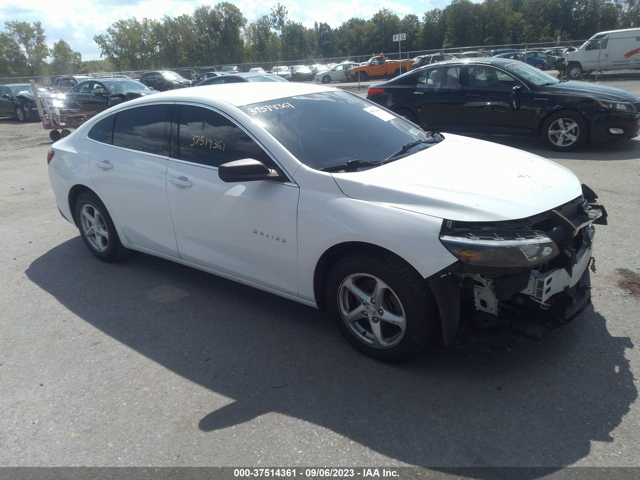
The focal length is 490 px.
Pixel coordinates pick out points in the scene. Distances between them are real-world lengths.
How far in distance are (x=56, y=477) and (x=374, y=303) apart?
1.97 metres

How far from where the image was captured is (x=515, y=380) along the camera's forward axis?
2963 millimetres

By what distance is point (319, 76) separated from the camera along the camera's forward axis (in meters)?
36.6

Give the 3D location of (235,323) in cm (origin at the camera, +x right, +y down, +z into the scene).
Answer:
(-67, 66, 384)

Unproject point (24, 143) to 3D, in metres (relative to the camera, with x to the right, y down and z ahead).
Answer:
(-9.25, -3.04, 15.20)

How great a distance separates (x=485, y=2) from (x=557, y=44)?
4308 centimetres

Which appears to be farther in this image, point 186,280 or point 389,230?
point 186,280

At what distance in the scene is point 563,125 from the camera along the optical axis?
28.6 feet

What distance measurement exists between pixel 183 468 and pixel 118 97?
17.0 m

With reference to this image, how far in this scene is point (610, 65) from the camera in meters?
23.0

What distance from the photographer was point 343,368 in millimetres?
3191

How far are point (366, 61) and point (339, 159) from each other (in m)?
37.1

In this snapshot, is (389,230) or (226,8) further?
(226,8)

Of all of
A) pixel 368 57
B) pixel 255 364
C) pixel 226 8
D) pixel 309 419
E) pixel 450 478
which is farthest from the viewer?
pixel 226 8

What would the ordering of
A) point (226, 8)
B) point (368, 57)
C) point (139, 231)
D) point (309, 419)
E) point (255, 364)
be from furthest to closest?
point (226, 8) > point (368, 57) > point (139, 231) > point (255, 364) > point (309, 419)

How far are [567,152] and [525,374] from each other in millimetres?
7068

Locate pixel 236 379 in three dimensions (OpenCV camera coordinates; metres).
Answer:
(-0.54, 0.90, 3.15)

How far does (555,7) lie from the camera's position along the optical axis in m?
65.3

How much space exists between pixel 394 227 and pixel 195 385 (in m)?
1.62

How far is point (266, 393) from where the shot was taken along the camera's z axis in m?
2.98

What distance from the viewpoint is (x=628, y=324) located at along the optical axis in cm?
343

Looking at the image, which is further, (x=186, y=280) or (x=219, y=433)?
(x=186, y=280)

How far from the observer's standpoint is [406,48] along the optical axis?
75.1 m
